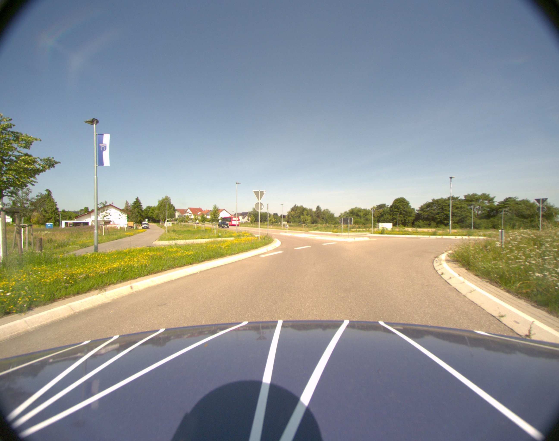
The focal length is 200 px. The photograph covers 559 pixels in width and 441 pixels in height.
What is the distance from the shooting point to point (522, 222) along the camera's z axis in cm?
5537

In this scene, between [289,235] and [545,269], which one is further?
[289,235]

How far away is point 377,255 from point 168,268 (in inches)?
336

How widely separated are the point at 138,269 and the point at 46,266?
9.40 feet

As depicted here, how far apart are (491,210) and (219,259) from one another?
94415 mm

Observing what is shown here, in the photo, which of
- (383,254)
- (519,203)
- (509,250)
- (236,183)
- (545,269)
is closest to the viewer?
(545,269)

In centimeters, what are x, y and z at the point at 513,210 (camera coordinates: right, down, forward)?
(7131, -361, 6009)

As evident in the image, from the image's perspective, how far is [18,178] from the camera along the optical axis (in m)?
5.19

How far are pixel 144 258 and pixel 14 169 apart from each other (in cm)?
385

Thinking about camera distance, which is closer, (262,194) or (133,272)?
(133,272)

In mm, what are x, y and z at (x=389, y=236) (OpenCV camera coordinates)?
(11660, 1458, 21013)

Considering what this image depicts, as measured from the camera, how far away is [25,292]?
3.82m

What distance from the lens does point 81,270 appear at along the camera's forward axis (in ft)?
18.9

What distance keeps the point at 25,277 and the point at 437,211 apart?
95.5 meters

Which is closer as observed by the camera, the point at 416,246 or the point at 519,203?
the point at 416,246

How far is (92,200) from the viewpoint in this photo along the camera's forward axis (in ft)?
29.0

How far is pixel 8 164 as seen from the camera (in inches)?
215

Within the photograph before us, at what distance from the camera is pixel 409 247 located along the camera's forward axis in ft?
38.3

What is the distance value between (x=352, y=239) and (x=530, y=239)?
996cm

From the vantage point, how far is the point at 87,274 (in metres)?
5.39

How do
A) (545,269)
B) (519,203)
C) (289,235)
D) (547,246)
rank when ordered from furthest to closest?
(519,203), (289,235), (547,246), (545,269)

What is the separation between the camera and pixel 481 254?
6.50 metres

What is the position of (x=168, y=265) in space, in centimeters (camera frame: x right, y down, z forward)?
(-351, 135, 618)
